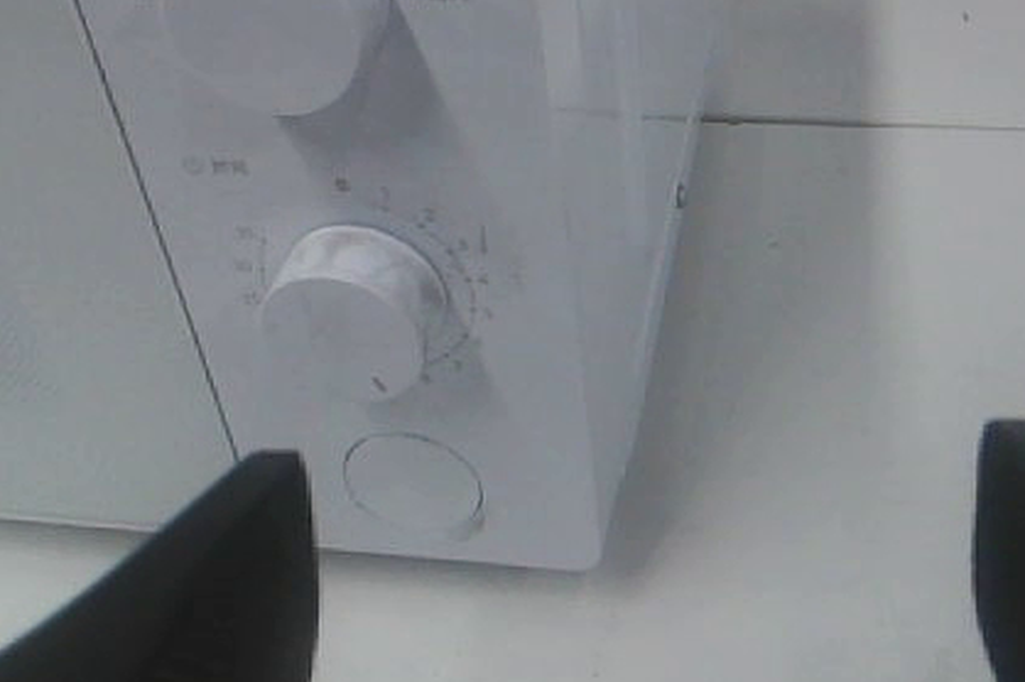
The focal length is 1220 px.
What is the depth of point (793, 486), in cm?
35.1
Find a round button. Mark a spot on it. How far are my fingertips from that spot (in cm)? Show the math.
Where the fingertips would meet: at (628, 519), depth ≈ 12.0 cm
Round button: at (410, 484), depth ≈ 30.5 cm
Ahead = object depth - fingertip depth = 30.5 - 12.0 = 18.5 cm
Right of the fingertips ≈ -5.4 cm
Down from the fingertips ≈ 3.9 cm
Distance = √(ahead² + right² + down²) = √(18.5² + (-5.4)² + 3.9²) = 19.7 cm
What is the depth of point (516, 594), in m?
0.327
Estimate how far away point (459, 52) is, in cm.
23.4
